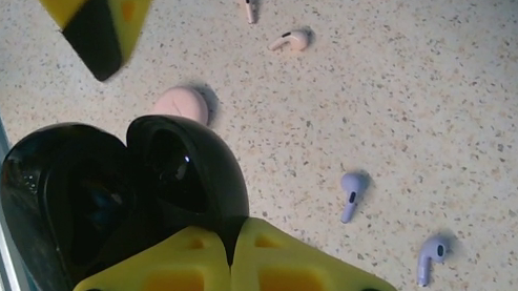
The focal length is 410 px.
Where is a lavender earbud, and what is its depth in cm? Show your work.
Location: (435, 249)
Edges: (423, 286), (437, 236)
Size in the image = sqrt((437 - 423)**2 + (286 - 236)**2) = 52 px
True size ~ 3.3 cm
Distance = focal length * true size / size in the image = 410 * 3.3 / 52 = 26.0 cm
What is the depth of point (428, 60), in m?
0.290
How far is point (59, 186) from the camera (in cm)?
7.6
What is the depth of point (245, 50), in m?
0.347
